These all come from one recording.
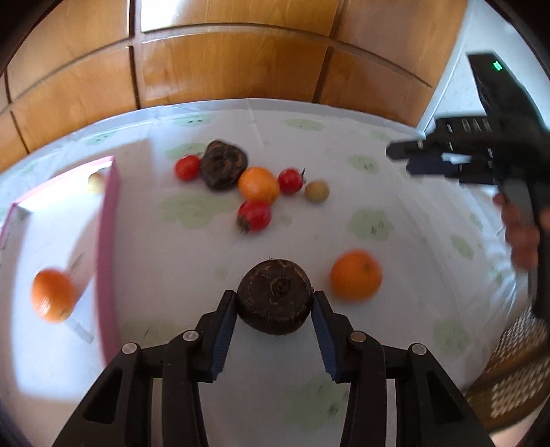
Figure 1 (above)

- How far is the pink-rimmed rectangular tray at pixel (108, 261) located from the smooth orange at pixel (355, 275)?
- 0.184m.
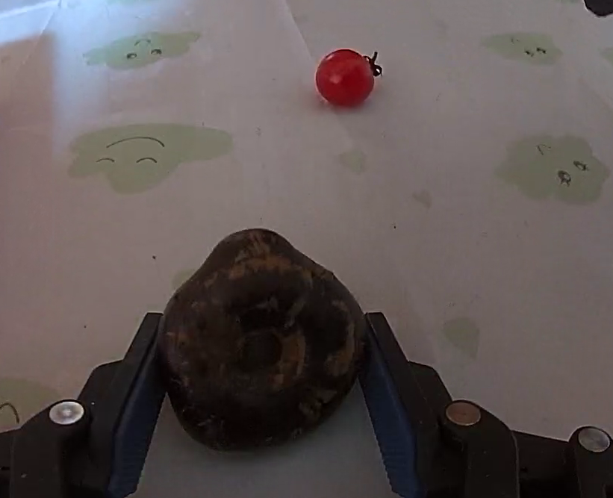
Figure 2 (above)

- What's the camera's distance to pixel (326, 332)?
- 0.100m.
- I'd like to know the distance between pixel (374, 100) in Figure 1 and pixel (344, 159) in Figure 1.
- 0.320m.
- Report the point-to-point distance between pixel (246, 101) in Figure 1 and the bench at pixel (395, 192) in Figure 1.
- 0.306m.
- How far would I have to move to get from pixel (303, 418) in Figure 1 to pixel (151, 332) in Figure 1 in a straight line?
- 0.117m.
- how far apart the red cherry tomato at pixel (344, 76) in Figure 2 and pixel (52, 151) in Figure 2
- 0.131m.
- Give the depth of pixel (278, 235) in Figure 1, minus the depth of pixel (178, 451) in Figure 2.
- 0.077m.
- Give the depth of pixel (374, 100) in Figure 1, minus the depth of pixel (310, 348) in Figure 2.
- 0.311m.
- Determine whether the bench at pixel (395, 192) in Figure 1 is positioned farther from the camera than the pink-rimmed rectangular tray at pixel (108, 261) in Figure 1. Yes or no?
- Yes.
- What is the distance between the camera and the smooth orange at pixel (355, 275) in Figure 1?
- 0.134m.
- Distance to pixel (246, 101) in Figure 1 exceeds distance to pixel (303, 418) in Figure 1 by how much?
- 0.235m.
